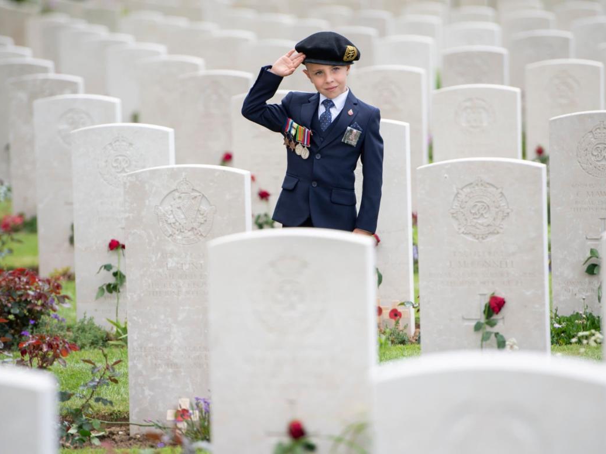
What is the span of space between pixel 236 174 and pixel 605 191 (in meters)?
3.30

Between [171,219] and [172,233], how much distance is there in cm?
7

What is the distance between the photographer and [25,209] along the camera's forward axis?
1845 centimetres

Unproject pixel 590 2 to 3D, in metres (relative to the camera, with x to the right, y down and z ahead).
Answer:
(4.41, -3.45, 30.57)

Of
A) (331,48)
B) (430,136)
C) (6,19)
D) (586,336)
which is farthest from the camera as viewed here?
(6,19)

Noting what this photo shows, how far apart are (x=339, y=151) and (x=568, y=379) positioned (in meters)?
4.21

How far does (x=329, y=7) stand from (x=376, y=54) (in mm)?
8153

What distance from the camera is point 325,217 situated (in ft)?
32.8

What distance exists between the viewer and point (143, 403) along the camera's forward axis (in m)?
10.0

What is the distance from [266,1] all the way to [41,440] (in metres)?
28.2

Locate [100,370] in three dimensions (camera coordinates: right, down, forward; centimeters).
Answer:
(-115, 82, 1137)

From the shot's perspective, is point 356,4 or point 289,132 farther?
point 356,4

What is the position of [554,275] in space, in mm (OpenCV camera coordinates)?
(1598, 307, 12670)

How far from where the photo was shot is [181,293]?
984 centimetres

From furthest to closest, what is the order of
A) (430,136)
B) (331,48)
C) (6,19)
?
1. (6,19)
2. (430,136)
3. (331,48)

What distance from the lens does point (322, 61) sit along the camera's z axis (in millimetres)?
9687

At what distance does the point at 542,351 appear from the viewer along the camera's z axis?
944 centimetres

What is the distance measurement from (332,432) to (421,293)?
2.42 m

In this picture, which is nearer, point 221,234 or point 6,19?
point 221,234

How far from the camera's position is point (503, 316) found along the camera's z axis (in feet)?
31.0

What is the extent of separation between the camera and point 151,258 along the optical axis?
32.3 feet

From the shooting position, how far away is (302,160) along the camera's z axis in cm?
1008

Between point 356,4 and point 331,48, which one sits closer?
point 331,48
